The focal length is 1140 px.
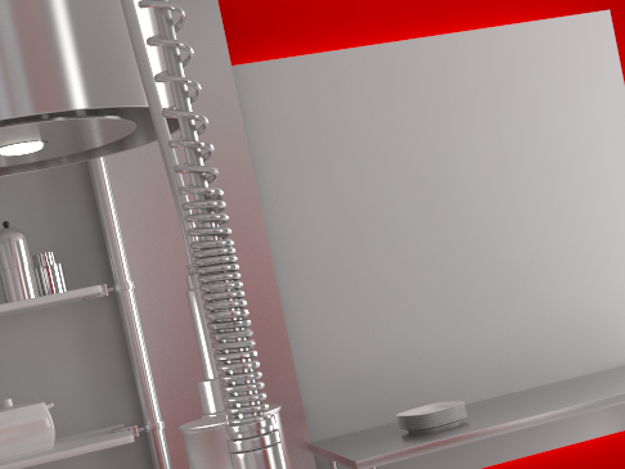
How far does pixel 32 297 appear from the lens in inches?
151

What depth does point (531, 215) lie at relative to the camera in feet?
15.8

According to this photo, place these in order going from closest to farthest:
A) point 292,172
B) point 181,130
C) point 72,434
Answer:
point 181,130 → point 72,434 → point 292,172

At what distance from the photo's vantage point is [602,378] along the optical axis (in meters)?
4.52

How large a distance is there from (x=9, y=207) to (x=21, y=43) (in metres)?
2.52

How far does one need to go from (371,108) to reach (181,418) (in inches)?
57.6

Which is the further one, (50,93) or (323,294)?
(323,294)

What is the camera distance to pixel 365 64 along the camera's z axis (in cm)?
470

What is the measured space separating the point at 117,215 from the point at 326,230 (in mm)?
895

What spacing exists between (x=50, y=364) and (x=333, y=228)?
122 cm

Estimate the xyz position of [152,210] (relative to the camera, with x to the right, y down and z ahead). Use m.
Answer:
(-0.61, -0.09, 4.39)

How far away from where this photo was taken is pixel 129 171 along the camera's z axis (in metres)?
4.39

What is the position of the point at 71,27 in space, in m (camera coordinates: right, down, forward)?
(-0.40, -0.34, 1.96)

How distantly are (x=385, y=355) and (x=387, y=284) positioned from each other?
0.29m

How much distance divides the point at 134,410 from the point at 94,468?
0.26 meters

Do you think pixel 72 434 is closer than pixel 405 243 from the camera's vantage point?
Yes

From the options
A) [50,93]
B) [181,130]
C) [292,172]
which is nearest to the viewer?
[181,130]

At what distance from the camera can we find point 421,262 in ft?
15.4

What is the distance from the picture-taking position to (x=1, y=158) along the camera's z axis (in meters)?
2.31

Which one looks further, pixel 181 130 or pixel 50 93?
pixel 50 93

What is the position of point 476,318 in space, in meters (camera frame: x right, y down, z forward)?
(0.68, 0.35, 4.71)

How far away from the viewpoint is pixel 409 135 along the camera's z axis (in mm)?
4720

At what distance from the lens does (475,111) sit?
15.7ft
